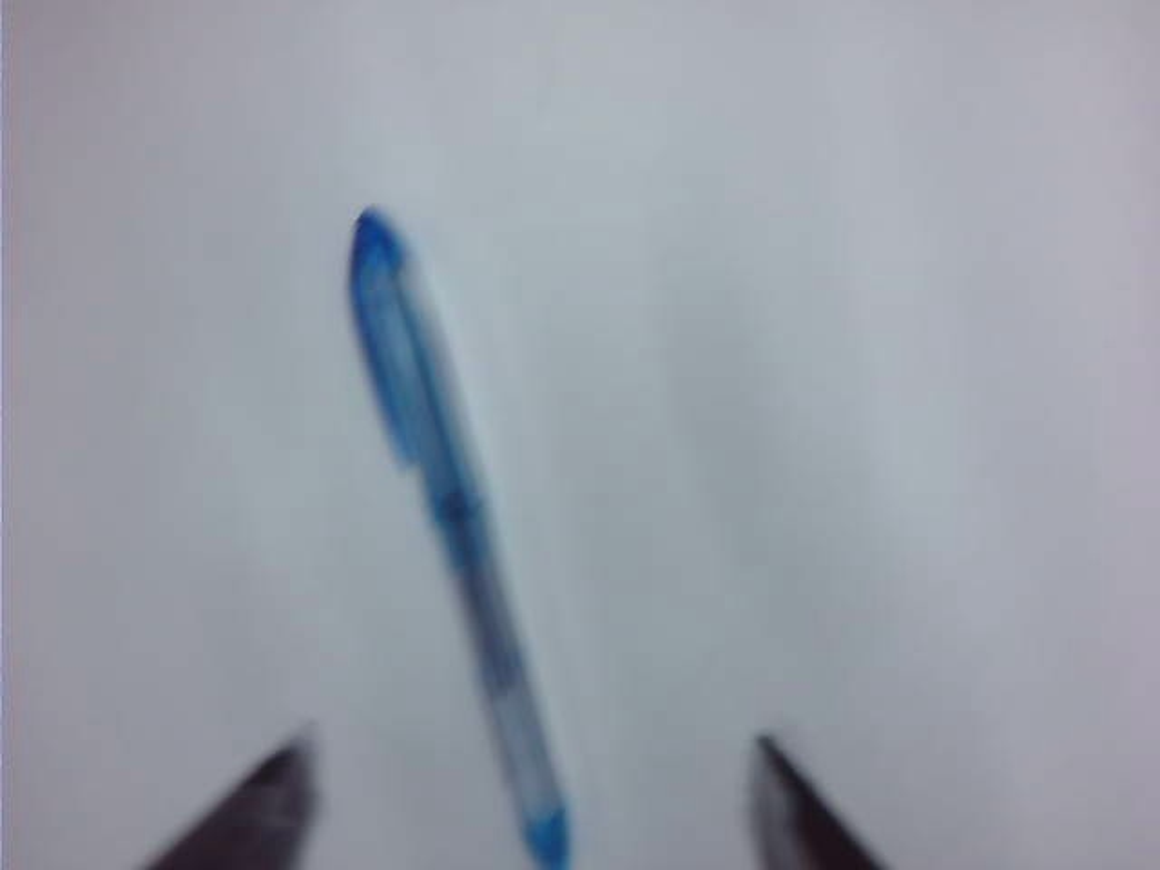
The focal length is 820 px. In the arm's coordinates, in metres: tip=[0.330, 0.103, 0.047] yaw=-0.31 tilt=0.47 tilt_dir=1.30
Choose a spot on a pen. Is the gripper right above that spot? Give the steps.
Pen: at (450, 515)
Where the gripper would land: (564, 560)
Offset right in the image ≈ -0.025 m
Offset up in the image ≈ 0.011 m
Image right, in the arm's axes = (cos(yaw), sin(yaw)) = (cos(-0.31), sin(-0.31)) = (0.952, -0.305)
Image up, in the arm's axes = (-sin(yaw), cos(yaw)) = (0.305, 0.952)
Move = offset right × image right + offset up × image up = -0.025 × (0.952, -0.305) + 0.011 × (0.305, 0.952) = (-0.020, 0.018) m
Goal = tip + move = (0.330, 0.103) + (-0.020, 0.018) = (0.310, 0.121) m
Distance to move = √((-0.020)² + 0.018²) = 0.027 m
Lined up (within 0.02 m)? 0.027 ≥ 0.02, so no
